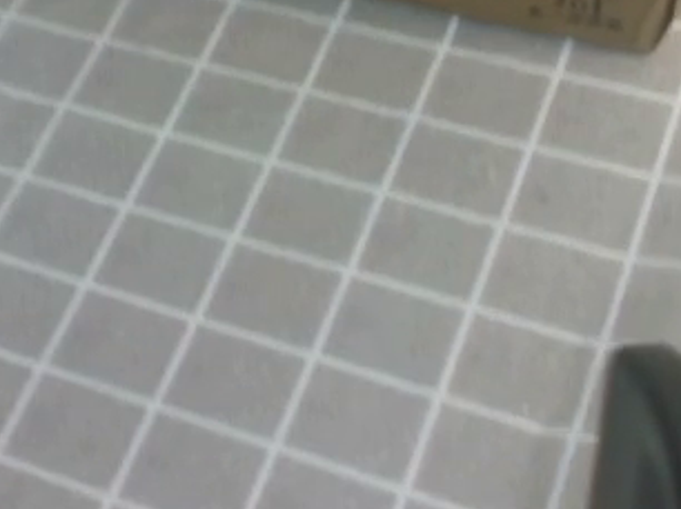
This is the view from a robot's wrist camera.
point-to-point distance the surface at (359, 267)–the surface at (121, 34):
163 millimetres
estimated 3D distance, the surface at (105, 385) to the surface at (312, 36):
185 millimetres
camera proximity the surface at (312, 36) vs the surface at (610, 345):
The surface at (610, 345)
